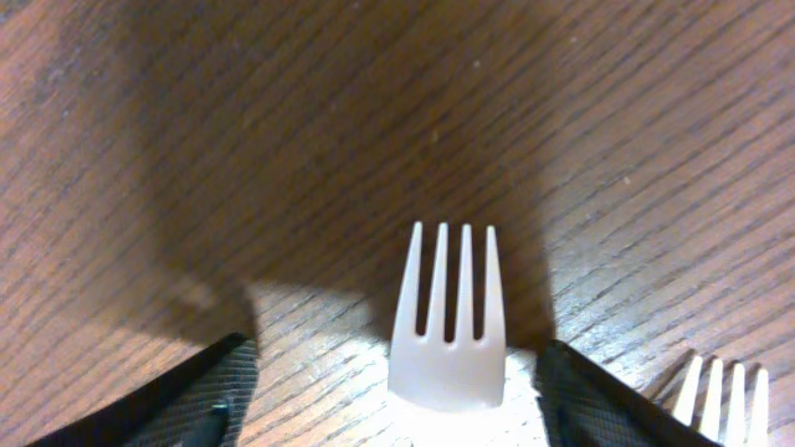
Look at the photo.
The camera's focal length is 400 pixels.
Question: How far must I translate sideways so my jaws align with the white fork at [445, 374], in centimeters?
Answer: Measured sideways from the fingers, the position of the white fork at [445, 374] is 1.3cm right.

